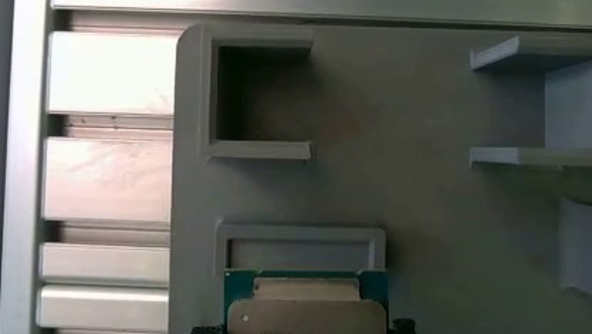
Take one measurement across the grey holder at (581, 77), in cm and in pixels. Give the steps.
Real size ≈ 3.8 cm
Edges: (547, 39), (547, 165)
Apparent size = 165 − 39 = 126 px
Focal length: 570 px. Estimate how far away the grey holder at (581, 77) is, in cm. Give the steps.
Depth = focal length × real size / apparent size = 570 × 3.8 / 126 = 17.2 cm
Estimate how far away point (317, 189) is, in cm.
20.4
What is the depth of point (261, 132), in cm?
20.5
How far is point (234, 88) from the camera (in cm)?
20.2
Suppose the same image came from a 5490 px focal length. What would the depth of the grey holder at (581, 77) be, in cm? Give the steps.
Depth = focal length × real size / apparent size = 5490 × 3.8 / 126 = 165.6 cm
